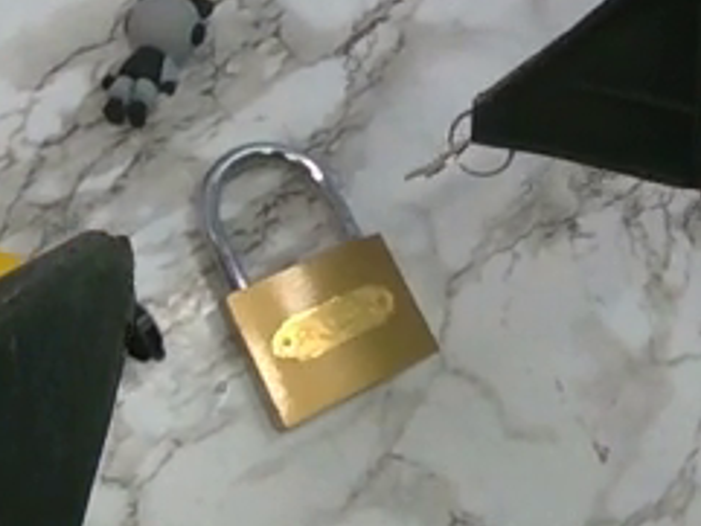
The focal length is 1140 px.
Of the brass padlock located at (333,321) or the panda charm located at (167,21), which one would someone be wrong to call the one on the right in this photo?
the panda charm
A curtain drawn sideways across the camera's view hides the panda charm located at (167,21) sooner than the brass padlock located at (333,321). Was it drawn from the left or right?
left
